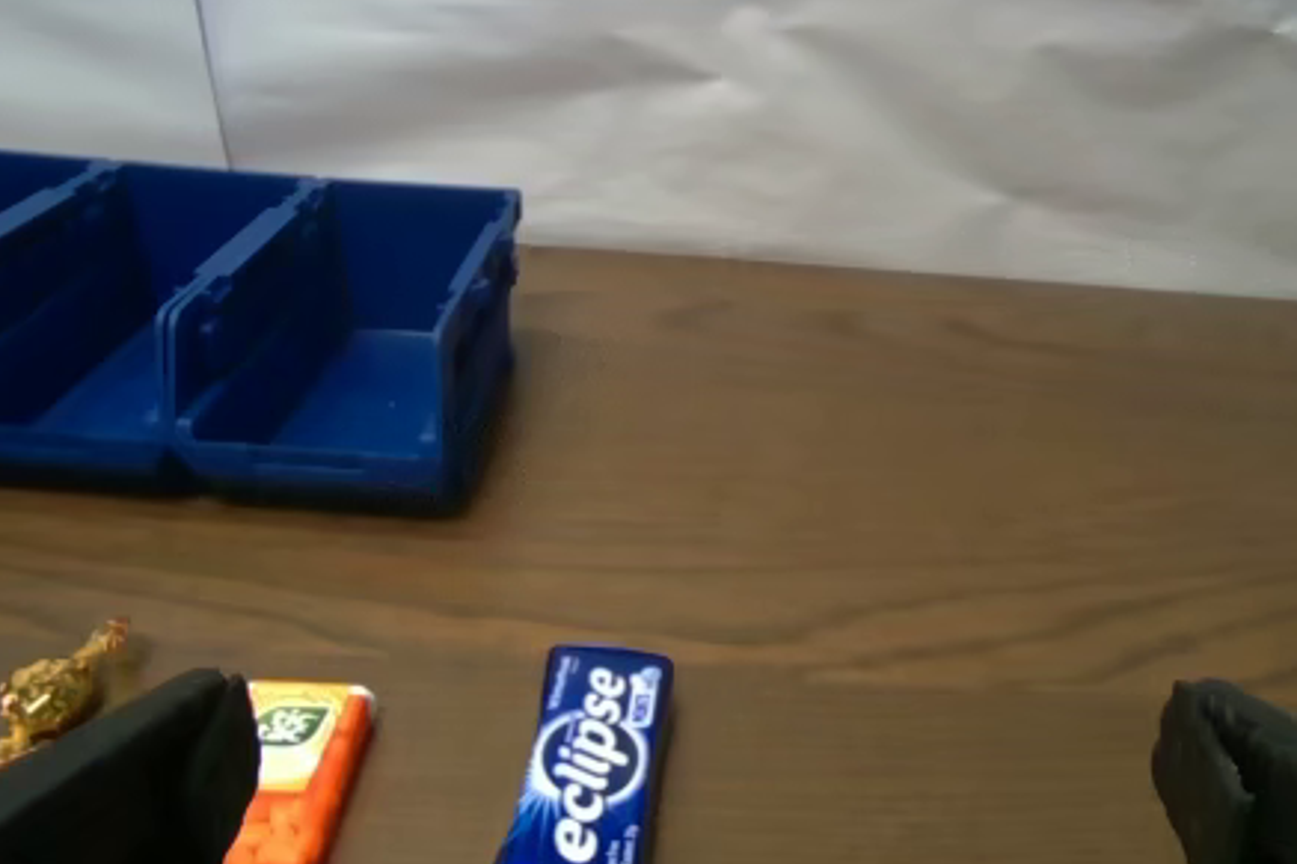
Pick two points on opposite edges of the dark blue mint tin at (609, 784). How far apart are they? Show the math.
Actual size ~ 3.4 cm
Opposite edges: (527, 774), (657, 790)
Size in the image = sqrt((657 - 527)**2 + (790 - 774)**2) = 131 px
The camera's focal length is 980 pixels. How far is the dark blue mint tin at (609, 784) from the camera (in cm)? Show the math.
Distance = focal length * actual size / size in the image = 980 * 3.4 / 131 = 25.4 cm
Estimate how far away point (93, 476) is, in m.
0.367
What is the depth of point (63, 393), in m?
0.419
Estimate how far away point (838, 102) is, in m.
0.561
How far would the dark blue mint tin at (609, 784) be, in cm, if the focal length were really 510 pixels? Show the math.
Distance = focal length * actual size / size in the image = 510 * 3.4 / 131 = 13.2 cm
